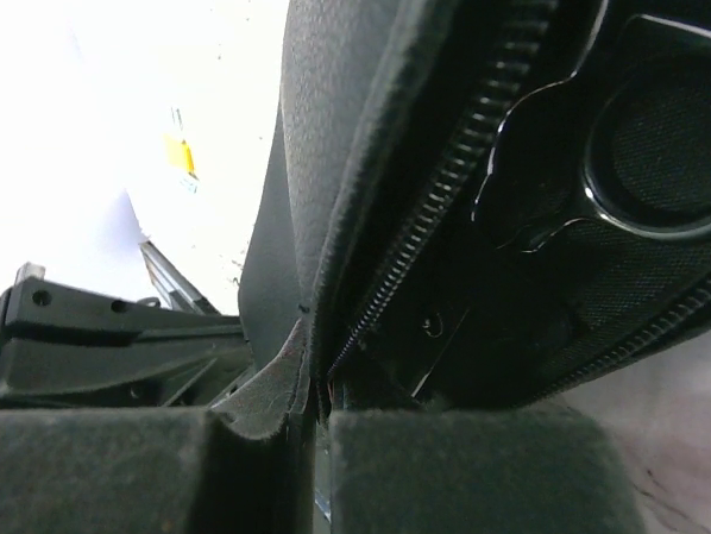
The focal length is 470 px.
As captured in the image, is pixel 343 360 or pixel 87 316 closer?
pixel 343 360

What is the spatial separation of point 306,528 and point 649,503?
73mm

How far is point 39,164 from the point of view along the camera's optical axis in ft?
2.032

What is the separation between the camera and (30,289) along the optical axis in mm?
203

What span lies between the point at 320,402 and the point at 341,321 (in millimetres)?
18

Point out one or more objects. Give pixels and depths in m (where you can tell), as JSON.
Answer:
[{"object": "glossy black ring", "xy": [664, 157]}, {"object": "zip teeth", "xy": [467, 157], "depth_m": 0.073}]

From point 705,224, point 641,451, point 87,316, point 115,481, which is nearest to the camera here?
point 115,481

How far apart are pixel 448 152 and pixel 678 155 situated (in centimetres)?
3.4

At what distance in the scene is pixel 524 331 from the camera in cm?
10.2

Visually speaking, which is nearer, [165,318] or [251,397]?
[251,397]

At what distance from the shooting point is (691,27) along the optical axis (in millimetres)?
62

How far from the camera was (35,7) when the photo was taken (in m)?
0.575

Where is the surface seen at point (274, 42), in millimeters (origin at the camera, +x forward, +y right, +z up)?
(163, -29, 79)

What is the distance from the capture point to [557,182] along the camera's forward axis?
0.084m

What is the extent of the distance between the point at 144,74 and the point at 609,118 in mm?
347

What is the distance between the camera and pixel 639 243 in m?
0.077

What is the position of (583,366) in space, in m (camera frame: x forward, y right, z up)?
(0.093, 0.045, -0.020)

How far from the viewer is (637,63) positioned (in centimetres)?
6.8
